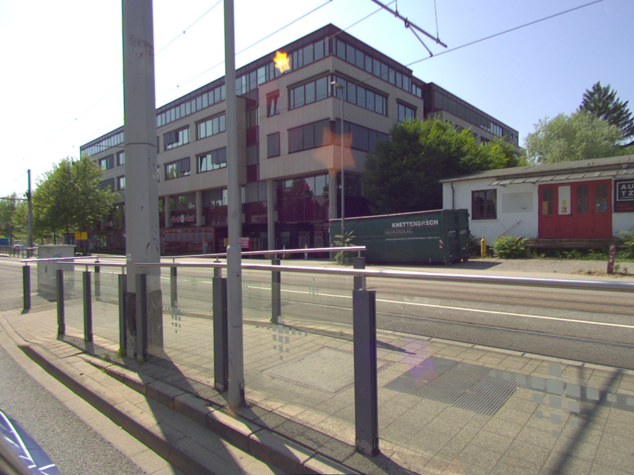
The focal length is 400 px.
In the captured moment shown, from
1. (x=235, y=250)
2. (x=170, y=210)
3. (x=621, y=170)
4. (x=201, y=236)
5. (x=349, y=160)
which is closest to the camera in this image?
(x=235, y=250)

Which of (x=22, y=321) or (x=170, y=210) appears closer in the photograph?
(x=22, y=321)

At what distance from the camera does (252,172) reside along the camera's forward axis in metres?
38.5

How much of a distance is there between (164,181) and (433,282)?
42.7m

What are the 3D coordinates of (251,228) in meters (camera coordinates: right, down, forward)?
(-6.93, -0.90, 41.86)

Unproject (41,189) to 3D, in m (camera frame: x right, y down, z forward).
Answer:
(-37.96, -6.40, 55.58)

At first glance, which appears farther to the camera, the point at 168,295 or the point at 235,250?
the point at 168,295

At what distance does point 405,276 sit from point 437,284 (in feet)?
8.68

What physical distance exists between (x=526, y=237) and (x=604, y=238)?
10.9ft

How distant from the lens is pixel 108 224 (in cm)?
6495

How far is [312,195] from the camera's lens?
39.0m

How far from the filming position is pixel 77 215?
166ft

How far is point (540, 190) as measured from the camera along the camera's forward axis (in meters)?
19.5

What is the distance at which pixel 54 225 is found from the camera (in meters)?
54.6

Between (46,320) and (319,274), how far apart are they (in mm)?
11597

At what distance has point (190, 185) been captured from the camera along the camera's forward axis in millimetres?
44296

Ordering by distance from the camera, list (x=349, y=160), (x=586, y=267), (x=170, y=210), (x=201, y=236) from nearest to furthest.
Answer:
(x=586, y=267) → (x=349, y=160) → (x=201, y=236) → (x=170, y=210)

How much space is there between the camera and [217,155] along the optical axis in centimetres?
286

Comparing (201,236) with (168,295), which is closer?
(168,295)

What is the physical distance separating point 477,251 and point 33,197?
5762 cm

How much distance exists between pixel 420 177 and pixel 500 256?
23.4 feet

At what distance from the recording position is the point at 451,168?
87.4 feet

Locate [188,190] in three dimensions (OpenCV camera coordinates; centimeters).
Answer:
(-1437, -512, 4468)
